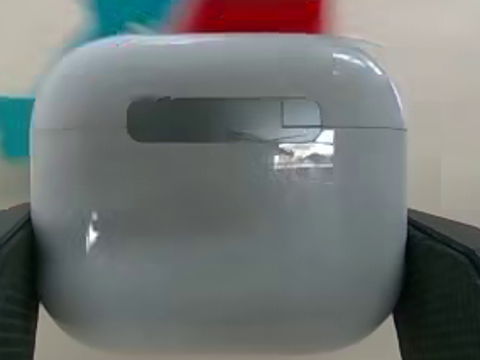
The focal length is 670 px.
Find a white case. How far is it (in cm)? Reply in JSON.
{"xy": [222, 200], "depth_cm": 8.8}
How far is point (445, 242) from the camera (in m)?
0.084
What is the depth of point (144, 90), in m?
0.089
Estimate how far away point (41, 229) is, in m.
0.093
